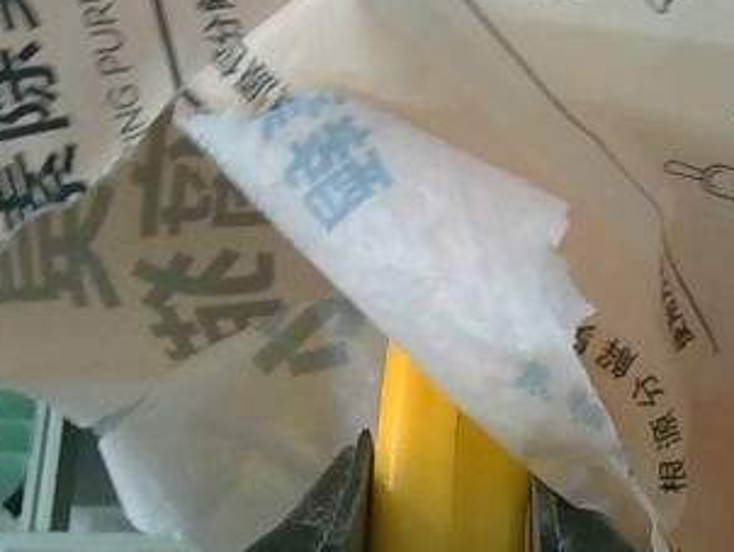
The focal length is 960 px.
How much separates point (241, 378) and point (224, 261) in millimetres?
20

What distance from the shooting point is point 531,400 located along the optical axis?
0.379 ft

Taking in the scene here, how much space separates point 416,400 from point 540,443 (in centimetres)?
2.1

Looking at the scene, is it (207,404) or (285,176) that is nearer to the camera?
(285,176)

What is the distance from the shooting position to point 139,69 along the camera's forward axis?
13.1 centimetres

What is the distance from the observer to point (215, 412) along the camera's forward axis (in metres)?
0.163

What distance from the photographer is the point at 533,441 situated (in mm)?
115

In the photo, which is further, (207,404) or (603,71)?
(207,404)

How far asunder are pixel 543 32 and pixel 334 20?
0.087ft

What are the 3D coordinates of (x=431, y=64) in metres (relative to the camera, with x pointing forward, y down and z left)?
(0.122, -0.026, -0.008)

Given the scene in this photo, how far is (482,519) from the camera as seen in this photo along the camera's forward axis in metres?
0.118

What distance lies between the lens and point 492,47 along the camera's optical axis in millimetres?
122

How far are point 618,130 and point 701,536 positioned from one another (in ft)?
0.209

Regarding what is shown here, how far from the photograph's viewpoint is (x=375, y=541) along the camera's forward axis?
0.387ft

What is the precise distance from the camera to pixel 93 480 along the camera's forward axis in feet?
7.244

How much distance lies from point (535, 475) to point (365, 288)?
31mm

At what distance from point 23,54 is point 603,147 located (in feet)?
0.248

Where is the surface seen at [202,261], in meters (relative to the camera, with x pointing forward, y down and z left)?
(0.155, -0.002, 0.025)

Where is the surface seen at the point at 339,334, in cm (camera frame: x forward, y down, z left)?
(15.9, 1.0, 0.4)

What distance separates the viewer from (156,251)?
15.2cm
